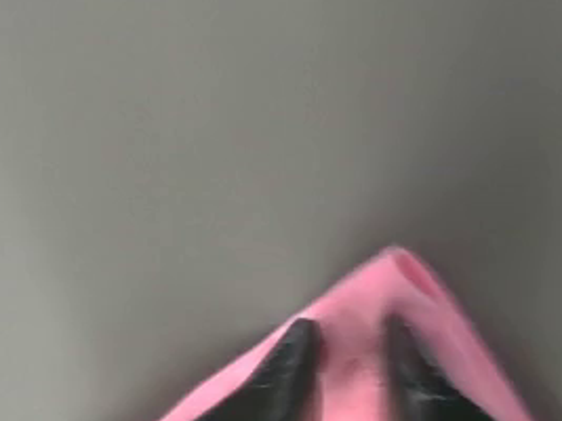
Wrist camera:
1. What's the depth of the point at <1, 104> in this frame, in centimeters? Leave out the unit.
18.3
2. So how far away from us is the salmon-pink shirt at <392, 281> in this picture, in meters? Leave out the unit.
0.146
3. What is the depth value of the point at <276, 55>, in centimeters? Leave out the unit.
14.9
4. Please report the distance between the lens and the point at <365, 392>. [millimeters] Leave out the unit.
154
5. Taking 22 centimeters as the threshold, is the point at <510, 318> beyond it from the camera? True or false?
False.
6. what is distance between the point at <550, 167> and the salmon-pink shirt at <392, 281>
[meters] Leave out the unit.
0.035
